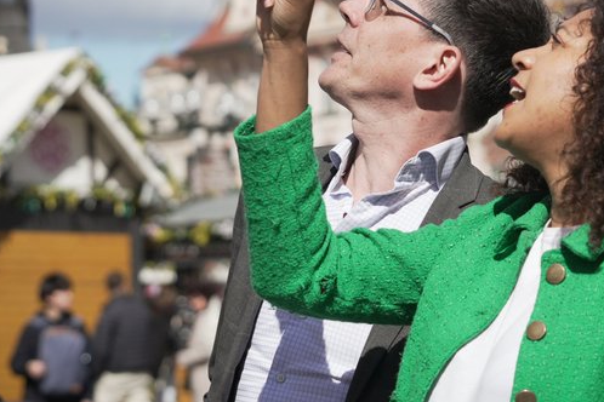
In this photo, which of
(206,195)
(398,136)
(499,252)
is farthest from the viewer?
(206,195)

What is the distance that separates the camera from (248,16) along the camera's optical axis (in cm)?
7145

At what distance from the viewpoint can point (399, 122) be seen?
353cm

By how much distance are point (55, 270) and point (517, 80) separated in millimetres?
17601

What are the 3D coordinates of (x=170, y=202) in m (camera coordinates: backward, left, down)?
(-21.69, 1.42, 0.02)

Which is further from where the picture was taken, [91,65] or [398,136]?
[91,65]

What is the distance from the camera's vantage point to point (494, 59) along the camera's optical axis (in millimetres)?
3575

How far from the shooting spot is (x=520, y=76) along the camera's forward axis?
2.99 metres

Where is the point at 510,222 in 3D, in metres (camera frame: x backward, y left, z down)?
(-3.03, -0.32, 0.03)

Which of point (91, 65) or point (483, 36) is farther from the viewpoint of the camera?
point (91, 65)

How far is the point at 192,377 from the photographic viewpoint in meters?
18.0

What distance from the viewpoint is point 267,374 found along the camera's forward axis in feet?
11.2

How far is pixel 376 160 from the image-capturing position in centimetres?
356

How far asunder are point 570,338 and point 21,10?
108 feet

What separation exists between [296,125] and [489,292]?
1.25 feet

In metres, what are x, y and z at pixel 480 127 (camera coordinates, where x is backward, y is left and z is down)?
(-3.70, -0.33, -0.14)

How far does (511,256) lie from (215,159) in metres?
33.7

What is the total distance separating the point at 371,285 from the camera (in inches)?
122

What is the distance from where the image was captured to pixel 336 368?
3.37 m

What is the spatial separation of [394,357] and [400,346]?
0.07 feet

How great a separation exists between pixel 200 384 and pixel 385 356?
14403 millimetres

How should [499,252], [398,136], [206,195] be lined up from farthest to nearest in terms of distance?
[206,195] → [398,136] → [499,252]
